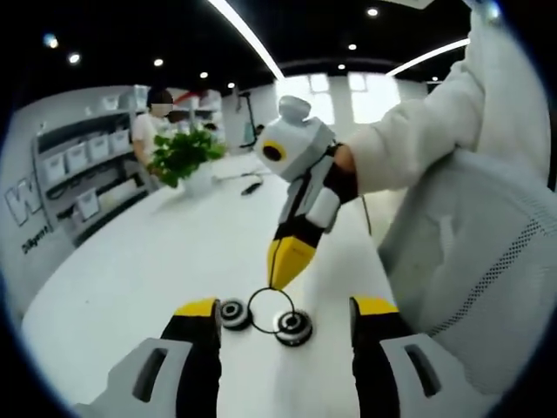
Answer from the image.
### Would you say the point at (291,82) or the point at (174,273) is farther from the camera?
The point at (291,82).

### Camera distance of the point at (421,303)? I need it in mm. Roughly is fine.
About 183 millimetres.

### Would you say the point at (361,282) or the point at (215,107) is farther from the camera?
The point at (215,107).

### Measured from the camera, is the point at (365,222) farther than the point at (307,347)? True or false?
True.

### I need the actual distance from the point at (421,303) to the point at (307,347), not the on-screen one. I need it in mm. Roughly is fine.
About 171 millimetres.

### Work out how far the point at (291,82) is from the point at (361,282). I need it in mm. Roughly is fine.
About 5170 millimetres.

